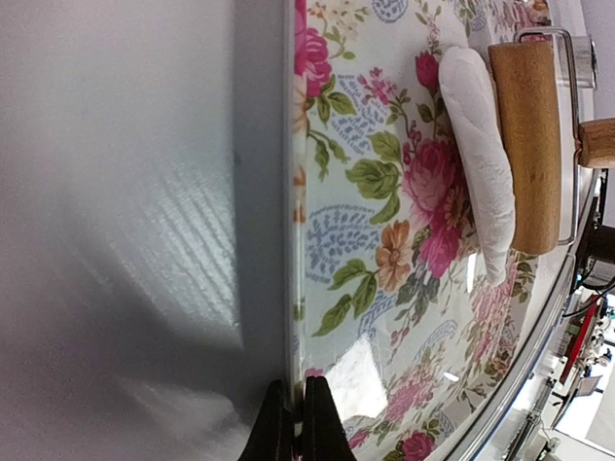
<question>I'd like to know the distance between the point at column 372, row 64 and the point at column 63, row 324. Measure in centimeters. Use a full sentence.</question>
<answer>Measured in 3D, the distance from the point at column 372, row 64 to the point at column 63, row 324 is 10.4 centimeters.</answer>
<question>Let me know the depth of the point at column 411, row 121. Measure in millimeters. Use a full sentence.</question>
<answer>Seen from the camera, the point at column 411, row 121 lies at a depth of 101 millimeters.</answer>
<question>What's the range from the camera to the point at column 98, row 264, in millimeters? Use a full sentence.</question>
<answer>Relative to the camera, the point at column 98, row 264 sits at a depth of 60 millimeters.</answer>
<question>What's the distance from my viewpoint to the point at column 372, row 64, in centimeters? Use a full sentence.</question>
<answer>The range from the camera to the point at column 372, row 64 is 8.7 centimeters.</answer>
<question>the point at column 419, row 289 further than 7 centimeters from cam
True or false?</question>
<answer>true</answer>
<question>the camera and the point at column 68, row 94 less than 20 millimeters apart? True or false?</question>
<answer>false</answer>
